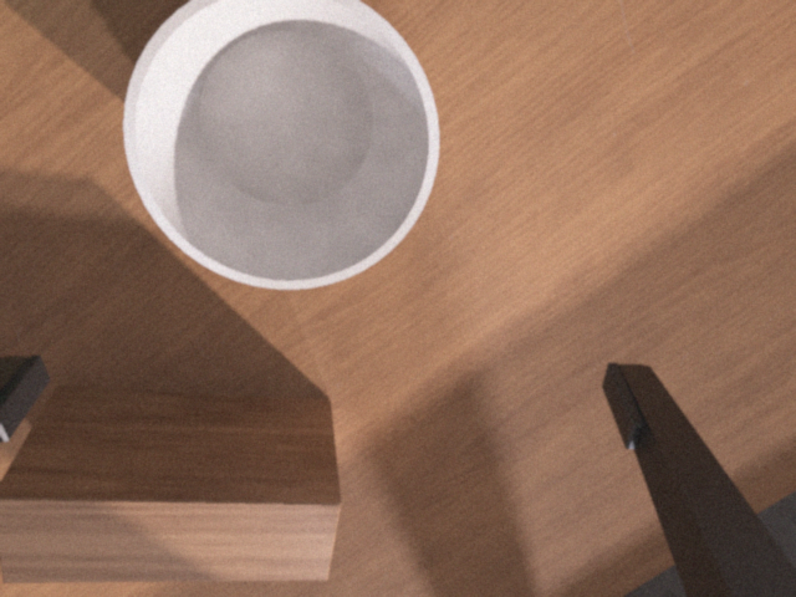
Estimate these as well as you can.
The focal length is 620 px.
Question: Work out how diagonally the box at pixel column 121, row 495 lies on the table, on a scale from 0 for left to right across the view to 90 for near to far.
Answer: approx. 10°

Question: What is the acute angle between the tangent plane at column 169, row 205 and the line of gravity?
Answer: approx. 12°

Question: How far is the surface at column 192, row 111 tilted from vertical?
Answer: approx. 20°

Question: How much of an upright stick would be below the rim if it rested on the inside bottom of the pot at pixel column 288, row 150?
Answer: approx. 4.6 cm

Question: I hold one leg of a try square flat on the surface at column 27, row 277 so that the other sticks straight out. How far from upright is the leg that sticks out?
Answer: approx. 0°

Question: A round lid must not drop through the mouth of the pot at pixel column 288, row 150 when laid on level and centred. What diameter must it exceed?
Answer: approx. 9.5 cm

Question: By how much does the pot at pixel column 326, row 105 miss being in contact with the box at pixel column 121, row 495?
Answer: approx. 8.2 cm

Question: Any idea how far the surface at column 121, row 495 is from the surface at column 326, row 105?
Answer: approx. 16.8 cm

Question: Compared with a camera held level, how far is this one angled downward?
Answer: approx. 62°

